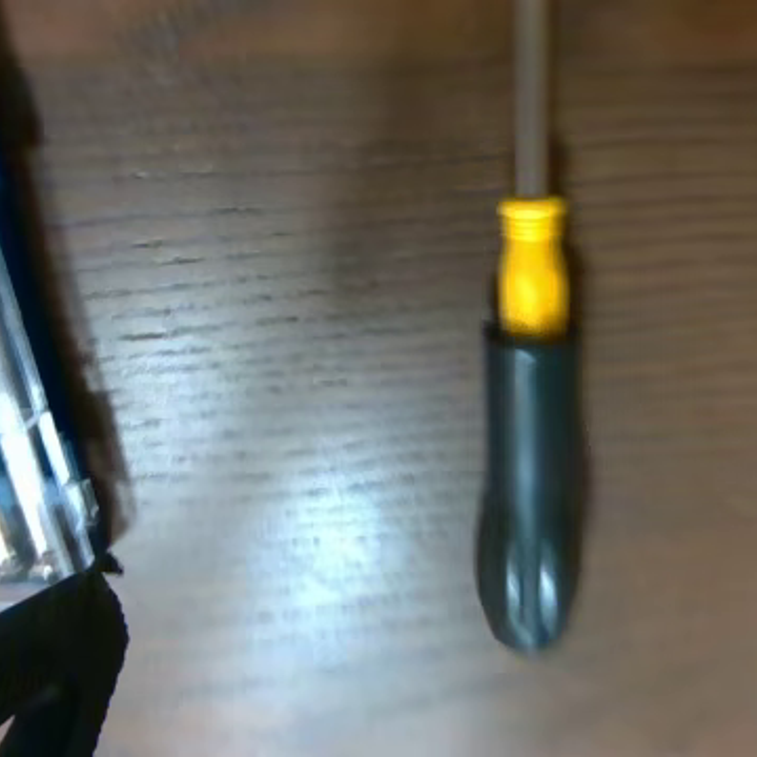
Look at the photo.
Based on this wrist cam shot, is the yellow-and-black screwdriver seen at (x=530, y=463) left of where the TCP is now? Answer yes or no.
no
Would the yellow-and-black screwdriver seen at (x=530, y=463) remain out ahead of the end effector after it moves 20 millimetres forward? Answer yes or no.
yes
